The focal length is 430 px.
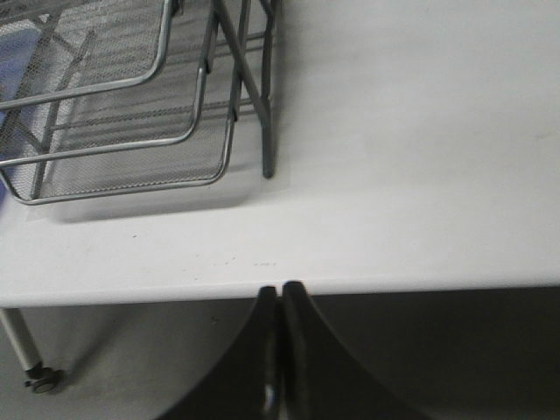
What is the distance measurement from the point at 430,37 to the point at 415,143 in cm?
13.4

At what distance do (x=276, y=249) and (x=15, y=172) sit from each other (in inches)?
11.57

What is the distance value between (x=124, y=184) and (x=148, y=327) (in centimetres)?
90.0

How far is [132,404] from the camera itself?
1.169 metres

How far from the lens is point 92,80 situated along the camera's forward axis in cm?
32.0

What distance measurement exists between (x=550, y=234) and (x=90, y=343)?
4.227ft

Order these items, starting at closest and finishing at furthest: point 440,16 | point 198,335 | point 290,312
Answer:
point 290,312 < point 440,16 < point 198,335

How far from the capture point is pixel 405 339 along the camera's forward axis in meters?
1.024

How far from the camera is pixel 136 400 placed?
1.171m

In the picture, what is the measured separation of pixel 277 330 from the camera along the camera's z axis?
8.7 centimetres

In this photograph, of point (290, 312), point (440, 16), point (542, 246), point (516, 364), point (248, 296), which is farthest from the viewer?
point (516, 364)

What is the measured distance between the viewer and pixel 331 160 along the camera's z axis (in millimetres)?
416

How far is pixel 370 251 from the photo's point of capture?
36.3 cm

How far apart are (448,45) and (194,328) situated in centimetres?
101.7

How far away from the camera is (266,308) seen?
9.6 cm

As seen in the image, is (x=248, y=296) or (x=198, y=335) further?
(x=198, y=335)

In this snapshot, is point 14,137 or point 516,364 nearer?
point 14,137

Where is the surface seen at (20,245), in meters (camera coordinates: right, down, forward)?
(-0.283, 0.050, 0.479)

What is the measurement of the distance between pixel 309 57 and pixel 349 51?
0.045 meters

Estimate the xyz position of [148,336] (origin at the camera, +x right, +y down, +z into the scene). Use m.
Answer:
(-0.371, 0.392, 1.246)

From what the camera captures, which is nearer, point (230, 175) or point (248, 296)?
point (248, 296)

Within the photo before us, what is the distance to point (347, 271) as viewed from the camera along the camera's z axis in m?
0.361

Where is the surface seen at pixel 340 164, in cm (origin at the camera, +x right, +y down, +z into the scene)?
(6.1, -3.4, 41.1)
